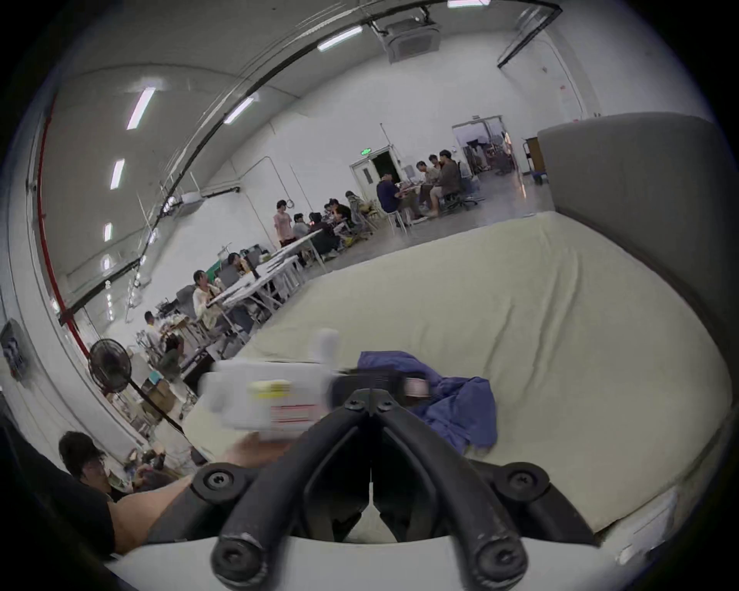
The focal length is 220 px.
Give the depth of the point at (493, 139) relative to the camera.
4822 millimetres
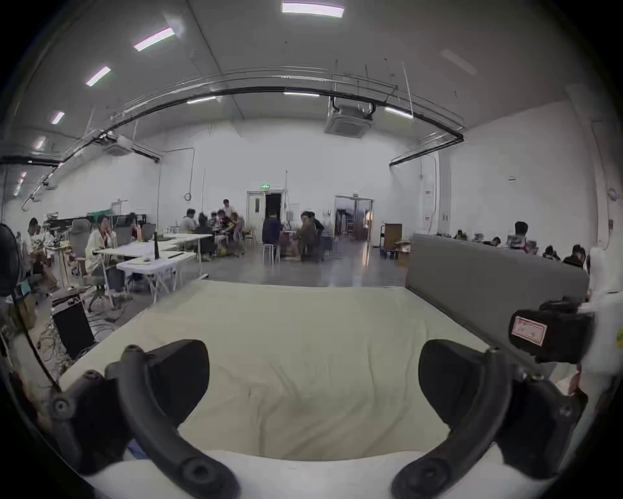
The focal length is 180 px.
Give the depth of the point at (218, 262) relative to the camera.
4016 millimetres
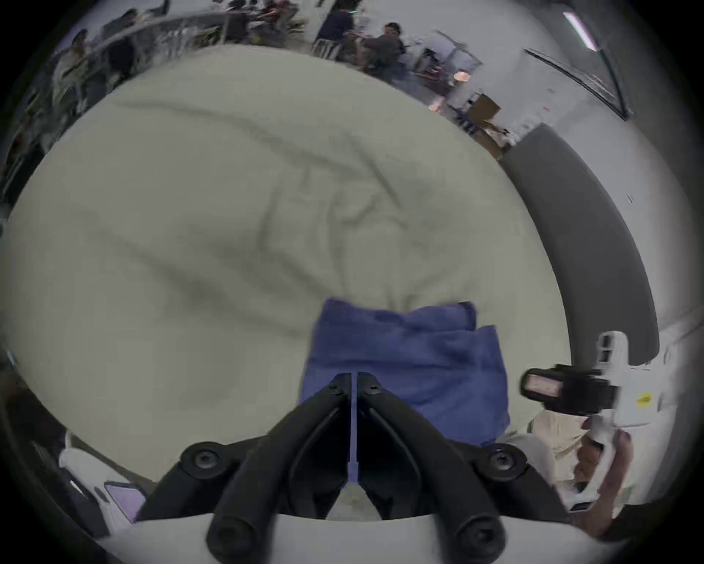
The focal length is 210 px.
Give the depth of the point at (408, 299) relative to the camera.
246 millimetres
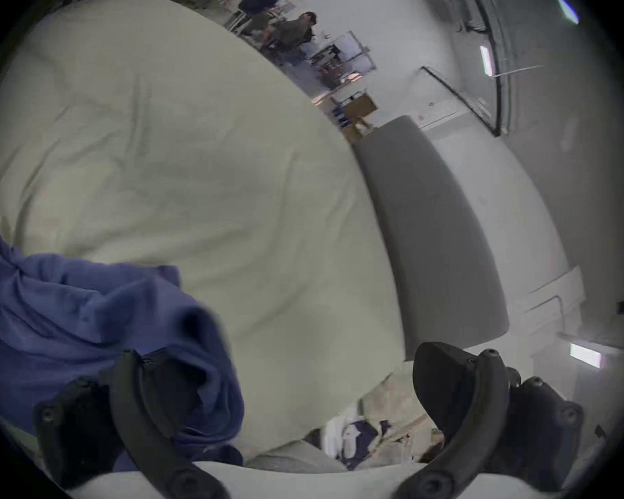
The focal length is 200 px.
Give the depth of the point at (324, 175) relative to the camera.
634 millimetres
